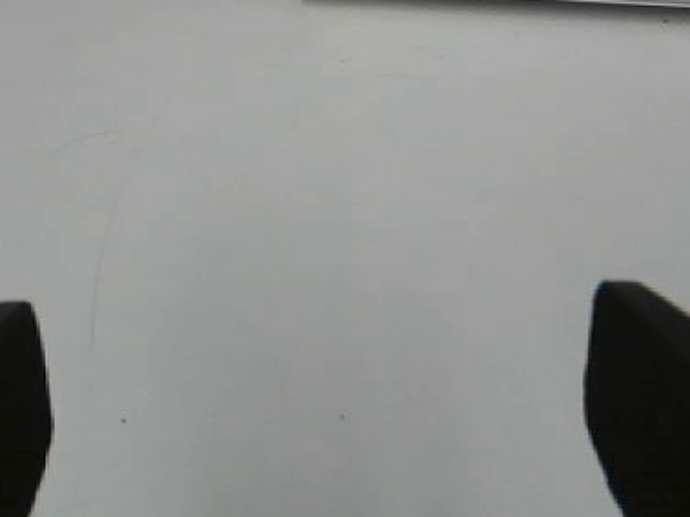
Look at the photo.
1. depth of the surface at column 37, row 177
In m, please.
0.433 m
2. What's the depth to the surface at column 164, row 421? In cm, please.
37.0 cm
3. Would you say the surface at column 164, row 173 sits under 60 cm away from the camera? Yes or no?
yes
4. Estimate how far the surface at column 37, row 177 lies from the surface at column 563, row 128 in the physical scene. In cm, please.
27.6 cm
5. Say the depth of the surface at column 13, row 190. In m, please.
0.427 m
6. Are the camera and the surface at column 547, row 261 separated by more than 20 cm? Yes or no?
yes
